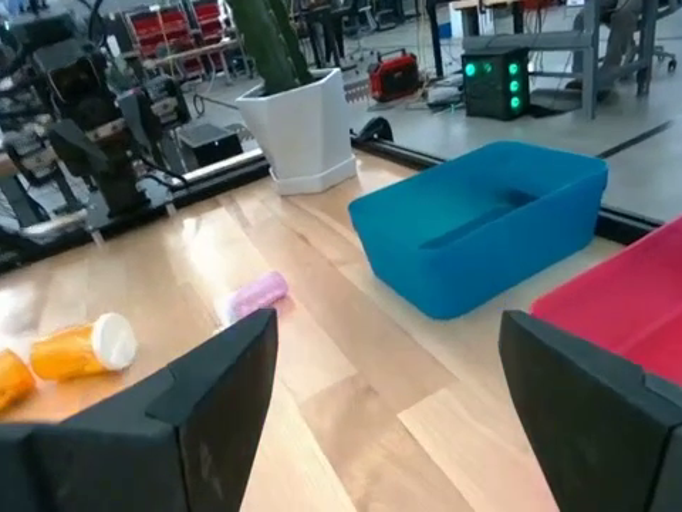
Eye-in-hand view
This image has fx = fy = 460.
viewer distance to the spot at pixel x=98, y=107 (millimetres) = 512
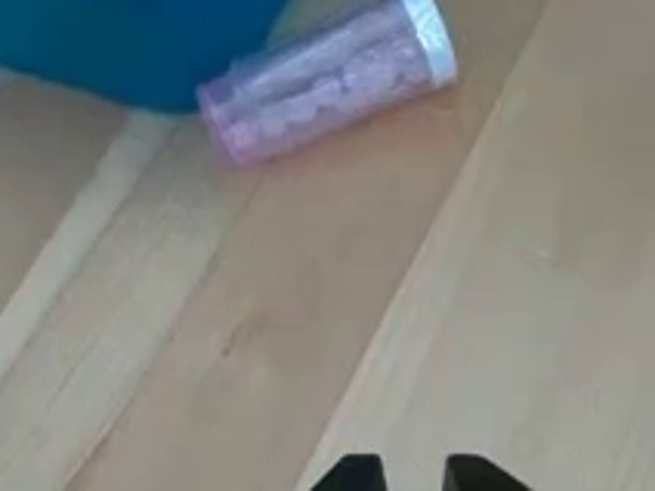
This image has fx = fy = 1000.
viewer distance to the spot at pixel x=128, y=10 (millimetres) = 235
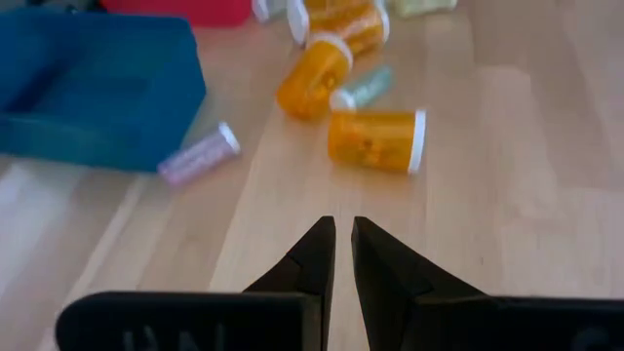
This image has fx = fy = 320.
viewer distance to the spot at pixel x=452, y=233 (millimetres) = 218
